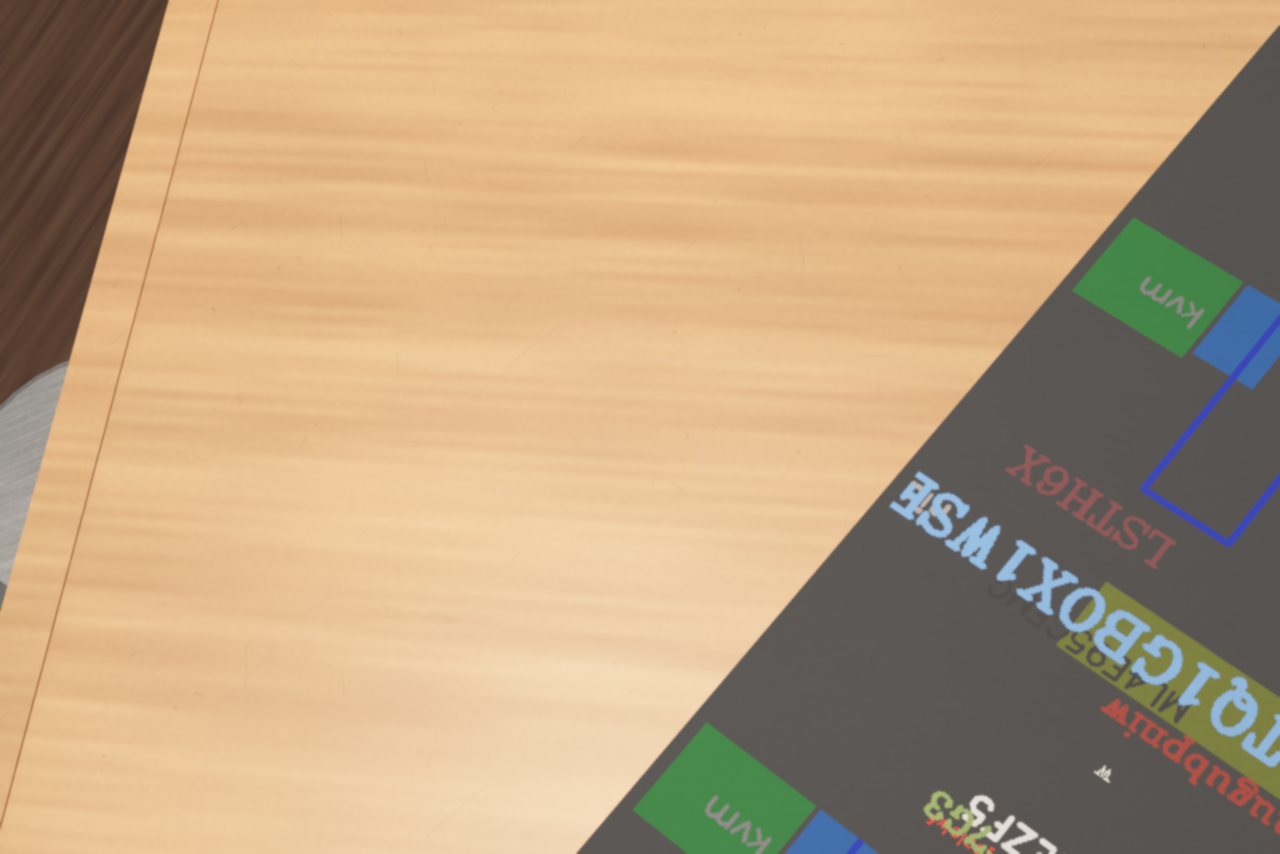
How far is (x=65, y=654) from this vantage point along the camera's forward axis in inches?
10.15

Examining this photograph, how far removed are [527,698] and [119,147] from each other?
0.439 meters

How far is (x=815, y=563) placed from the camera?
0.823ft

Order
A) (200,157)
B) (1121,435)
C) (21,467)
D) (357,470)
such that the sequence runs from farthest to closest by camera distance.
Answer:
1. (21,467)
2. (200,157)
3. (357,470)
4. (1121,435)

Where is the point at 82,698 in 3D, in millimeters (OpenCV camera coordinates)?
(-66, 32, 255)

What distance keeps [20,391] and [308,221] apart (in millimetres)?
208

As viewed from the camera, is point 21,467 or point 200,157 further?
point 21,467

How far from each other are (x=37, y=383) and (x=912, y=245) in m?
0.257

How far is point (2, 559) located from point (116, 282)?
0.185m

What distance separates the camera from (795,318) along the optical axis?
0.873ft

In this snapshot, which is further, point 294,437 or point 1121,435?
point 294,437

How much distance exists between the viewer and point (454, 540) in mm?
258

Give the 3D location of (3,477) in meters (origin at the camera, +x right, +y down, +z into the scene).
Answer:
(-0.134, 0.011, 0.457)

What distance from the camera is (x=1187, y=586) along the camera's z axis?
0.231 metres

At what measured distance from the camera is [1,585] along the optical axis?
446 millimetres

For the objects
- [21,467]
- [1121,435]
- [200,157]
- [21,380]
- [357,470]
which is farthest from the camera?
[21,380]

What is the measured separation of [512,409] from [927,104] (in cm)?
6.7

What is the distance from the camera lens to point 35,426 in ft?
1.516

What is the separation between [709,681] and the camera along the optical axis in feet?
0.807

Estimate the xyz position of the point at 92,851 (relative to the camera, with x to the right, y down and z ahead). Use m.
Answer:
(-0.062, 0.048, 0.246)

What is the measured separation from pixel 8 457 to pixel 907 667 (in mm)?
281

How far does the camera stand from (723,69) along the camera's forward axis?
28.5 centimetres

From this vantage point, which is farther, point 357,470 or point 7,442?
point 7,442
